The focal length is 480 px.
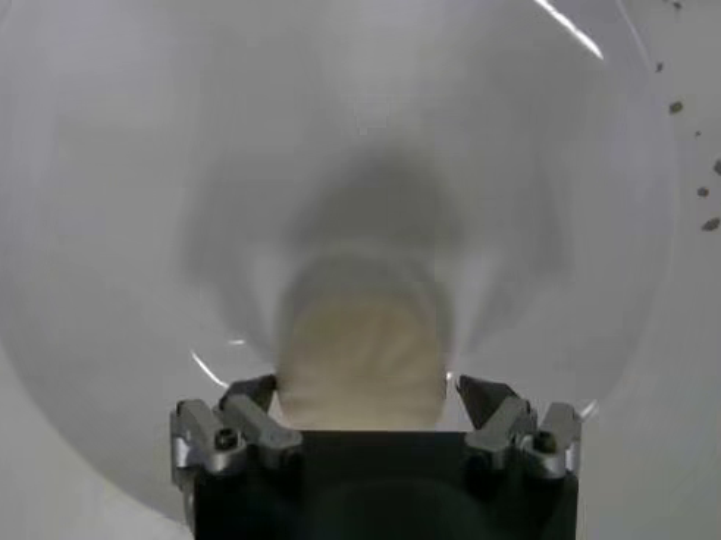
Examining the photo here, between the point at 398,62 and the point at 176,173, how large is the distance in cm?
11.9

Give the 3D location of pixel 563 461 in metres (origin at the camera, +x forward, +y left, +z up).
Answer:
(0.147, -0.062, -0.058)

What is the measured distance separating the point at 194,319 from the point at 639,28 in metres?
0.27

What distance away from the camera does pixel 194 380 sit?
24.2cm

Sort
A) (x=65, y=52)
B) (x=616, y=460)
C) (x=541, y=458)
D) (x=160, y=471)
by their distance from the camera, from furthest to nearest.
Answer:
(x=616, y=460) → (x=160, y=471) → (x=65, y=52) → (x=541, y=458)

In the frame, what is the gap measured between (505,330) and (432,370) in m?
0.04

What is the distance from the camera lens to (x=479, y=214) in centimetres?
24.2

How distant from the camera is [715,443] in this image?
0.27 m

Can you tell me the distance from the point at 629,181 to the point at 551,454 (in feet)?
0.49

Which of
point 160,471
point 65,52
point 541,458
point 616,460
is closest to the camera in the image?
point 541,458

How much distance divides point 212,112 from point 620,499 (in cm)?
30.1

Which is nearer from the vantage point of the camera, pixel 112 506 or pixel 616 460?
pixel 112 506

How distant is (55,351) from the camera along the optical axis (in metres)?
0.23

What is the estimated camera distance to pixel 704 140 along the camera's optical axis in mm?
254

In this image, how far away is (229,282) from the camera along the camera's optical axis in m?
0.24

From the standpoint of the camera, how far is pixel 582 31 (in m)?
0.22

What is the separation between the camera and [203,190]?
23.1 cm

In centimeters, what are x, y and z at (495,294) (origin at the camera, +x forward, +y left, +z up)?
(24.7, -6.9, -1.2)

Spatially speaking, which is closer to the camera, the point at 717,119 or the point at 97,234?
the point at 97,234

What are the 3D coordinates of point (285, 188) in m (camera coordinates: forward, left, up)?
(0.234, 0.037, 0.040)

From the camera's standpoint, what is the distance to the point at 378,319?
243 mm

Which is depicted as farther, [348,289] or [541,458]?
[348,289]

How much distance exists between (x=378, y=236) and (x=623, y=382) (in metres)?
0.16
